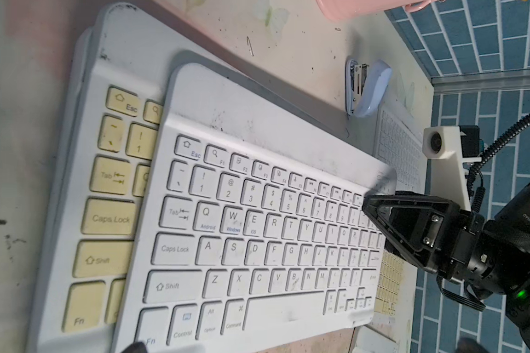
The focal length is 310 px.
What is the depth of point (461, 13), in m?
0.481
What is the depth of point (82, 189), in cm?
12.4
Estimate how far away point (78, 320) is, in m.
0.125
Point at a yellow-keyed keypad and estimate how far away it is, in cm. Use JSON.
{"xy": [103, 217], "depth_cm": 12.9}
